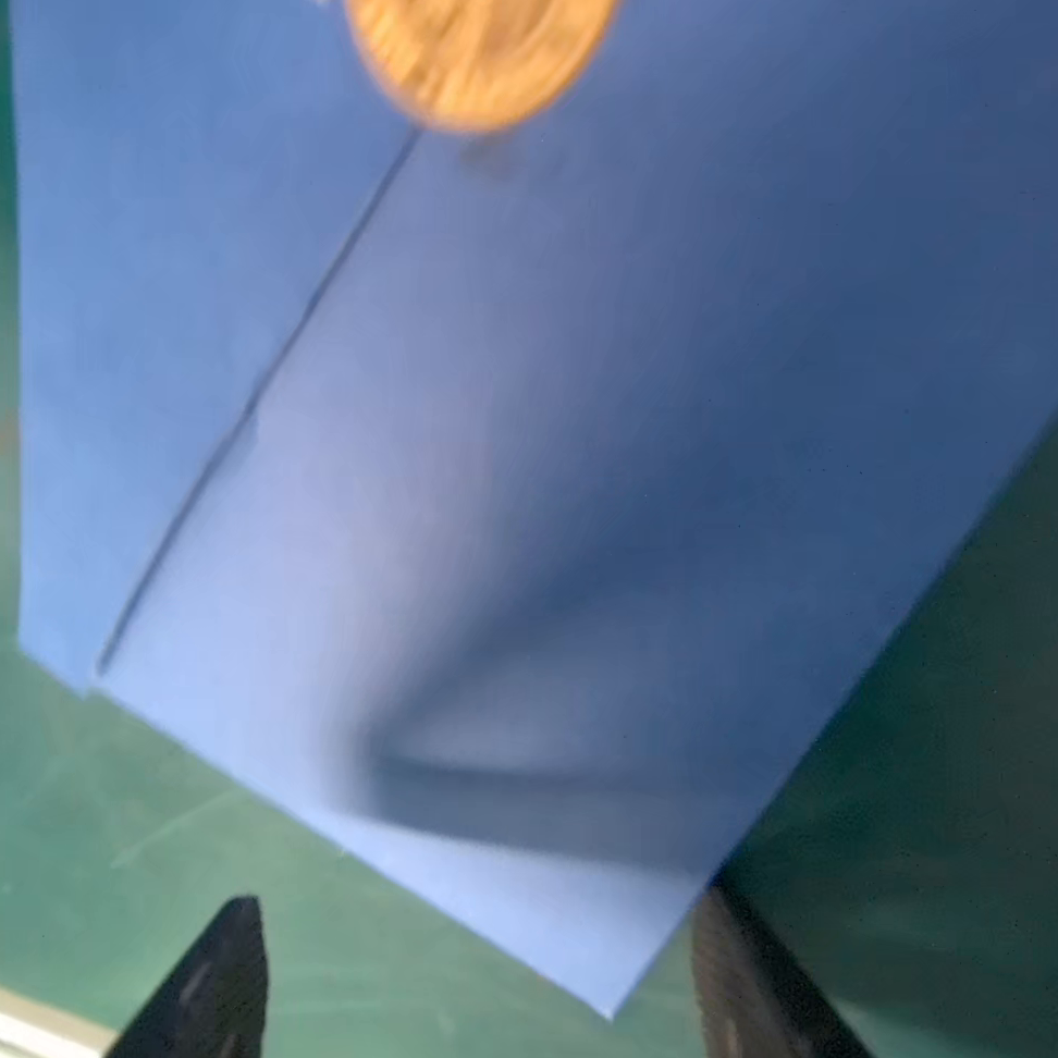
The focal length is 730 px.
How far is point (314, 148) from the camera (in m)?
0.074
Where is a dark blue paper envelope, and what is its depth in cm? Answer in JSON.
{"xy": [693, 343], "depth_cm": 6.9}
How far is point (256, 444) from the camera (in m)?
0.093
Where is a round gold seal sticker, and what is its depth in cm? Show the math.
Location: (483, 3)
Opposite edges: (352, 25), (607, 25)
Size in pixels = 607 - 352 = 255 px
Physical size ≈ 2.4 cm
Distance = focal length · physical size / size in pixels = 730 · 2.4 / 255 = 6.9 cm
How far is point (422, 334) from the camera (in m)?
0.078
